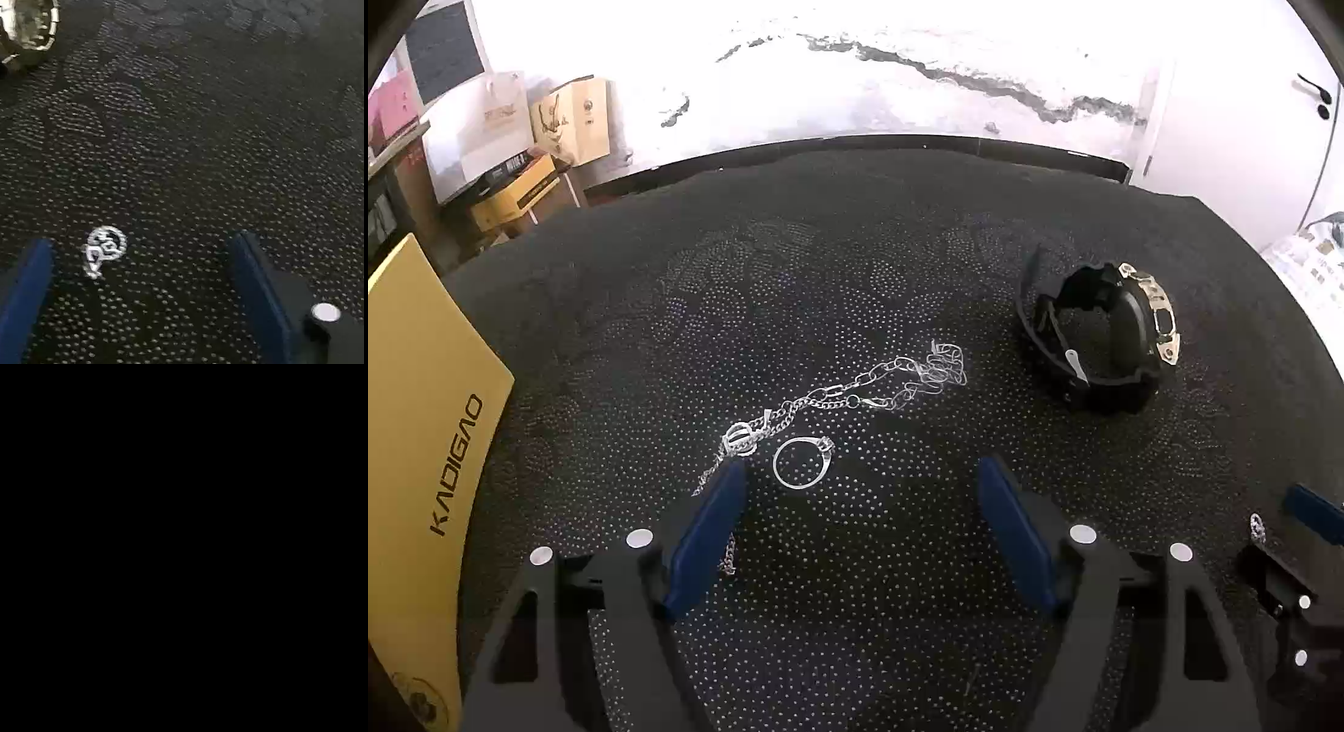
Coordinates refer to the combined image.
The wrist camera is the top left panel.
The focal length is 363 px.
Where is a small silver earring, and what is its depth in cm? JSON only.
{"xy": [106, 248], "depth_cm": 12.7}
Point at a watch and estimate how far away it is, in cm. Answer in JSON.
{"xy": [11, 30], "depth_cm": 15.6}
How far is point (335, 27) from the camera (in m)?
0.21
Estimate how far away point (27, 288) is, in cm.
8.9
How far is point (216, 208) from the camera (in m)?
0.14
